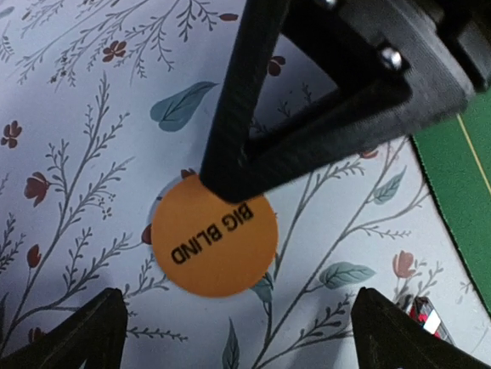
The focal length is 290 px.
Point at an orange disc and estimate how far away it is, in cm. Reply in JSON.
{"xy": [213, 246], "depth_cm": 10.4}
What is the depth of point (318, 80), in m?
0.13
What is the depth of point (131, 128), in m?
0.12
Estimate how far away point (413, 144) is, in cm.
11.8
